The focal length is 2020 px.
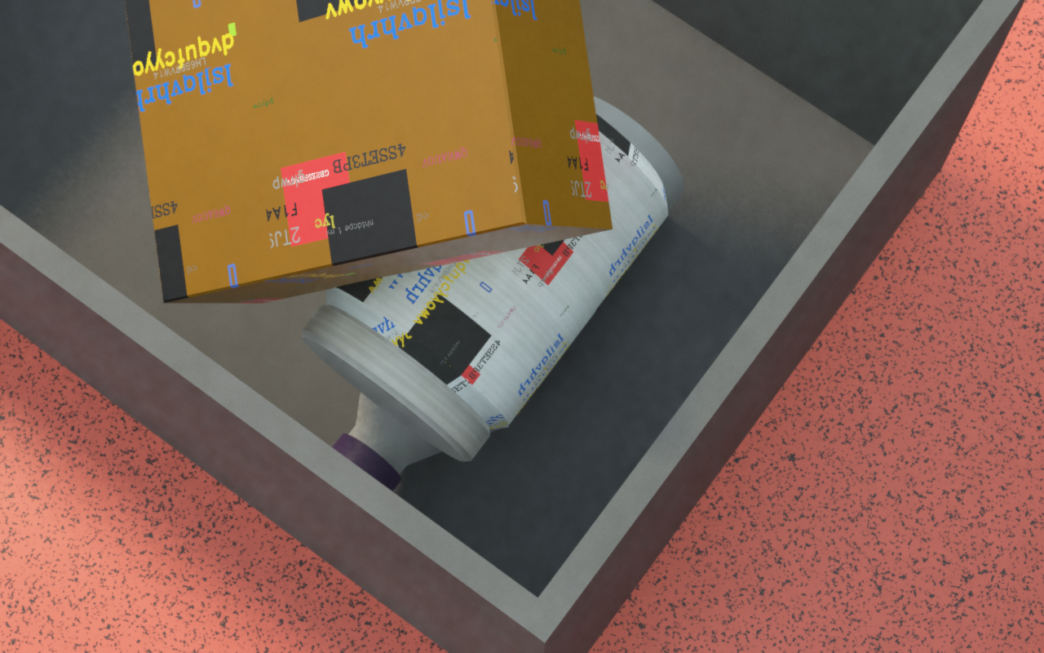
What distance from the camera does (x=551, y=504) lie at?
835 mm

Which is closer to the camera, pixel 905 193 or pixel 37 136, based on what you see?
pixel 905 193

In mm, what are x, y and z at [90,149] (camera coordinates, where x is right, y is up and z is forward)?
(-190, 78, 886)

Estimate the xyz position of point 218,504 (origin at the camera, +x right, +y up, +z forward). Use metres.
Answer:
(-0.126, -0.074, 0.837)

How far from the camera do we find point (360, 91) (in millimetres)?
648

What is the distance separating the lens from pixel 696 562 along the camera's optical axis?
0.830m

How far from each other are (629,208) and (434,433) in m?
0.107

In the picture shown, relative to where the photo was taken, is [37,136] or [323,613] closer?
[323,613]

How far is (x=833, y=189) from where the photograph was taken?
0.882 m

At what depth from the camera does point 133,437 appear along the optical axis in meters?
0.846

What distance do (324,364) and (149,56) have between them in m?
0.198

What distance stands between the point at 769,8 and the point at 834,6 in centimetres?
4.2

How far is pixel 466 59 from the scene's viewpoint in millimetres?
627

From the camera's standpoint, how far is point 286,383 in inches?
33.52

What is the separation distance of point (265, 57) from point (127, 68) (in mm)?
249

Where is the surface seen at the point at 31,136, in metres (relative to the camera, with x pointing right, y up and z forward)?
(-0.216, 0.083, 0.888)

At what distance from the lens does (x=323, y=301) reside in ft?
2.833

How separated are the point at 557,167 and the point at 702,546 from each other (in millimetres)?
247

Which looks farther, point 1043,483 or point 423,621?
point 1043,483

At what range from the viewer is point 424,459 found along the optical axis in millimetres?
841

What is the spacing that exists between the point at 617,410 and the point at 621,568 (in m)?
0.135
